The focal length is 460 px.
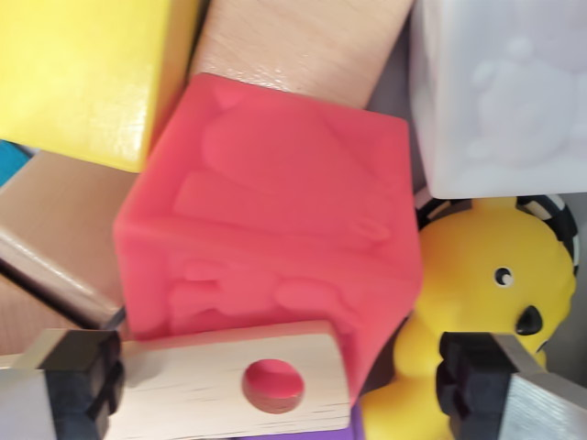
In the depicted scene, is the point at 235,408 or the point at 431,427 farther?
the point at 431,427

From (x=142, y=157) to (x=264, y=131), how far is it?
0.089ft

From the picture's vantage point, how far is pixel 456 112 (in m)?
0.091

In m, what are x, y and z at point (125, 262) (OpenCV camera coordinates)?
(-0.031, 0.007, 0.083)

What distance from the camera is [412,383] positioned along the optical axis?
133 millimetres

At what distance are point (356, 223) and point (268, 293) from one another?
0.021 meters

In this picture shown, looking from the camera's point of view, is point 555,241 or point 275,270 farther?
point 555,241

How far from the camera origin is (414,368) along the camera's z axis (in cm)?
13.4

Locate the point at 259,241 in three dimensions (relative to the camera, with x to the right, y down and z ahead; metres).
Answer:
(-0.007, 0.004, 0.082)

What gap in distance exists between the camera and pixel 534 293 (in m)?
0.118

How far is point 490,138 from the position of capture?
0.306 ft

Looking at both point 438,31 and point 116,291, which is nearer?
point 438,31

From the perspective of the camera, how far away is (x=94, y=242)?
130 millimetres

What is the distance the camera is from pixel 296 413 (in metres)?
0.102

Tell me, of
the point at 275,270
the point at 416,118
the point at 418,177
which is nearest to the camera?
the point at 275,270

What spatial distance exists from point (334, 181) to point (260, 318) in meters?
0.031

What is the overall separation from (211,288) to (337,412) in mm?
41

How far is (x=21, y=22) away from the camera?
9.2cm

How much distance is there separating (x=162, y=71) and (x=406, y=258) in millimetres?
63

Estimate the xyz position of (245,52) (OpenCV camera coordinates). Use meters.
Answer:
(-0.013, -0.039, 0.107)

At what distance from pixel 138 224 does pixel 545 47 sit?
79 mm

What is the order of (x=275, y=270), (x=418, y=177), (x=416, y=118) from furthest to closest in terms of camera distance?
(x=418, y=177)
(x=416, y=118)
(x=275, y=270)

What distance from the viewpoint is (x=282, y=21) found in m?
0.105
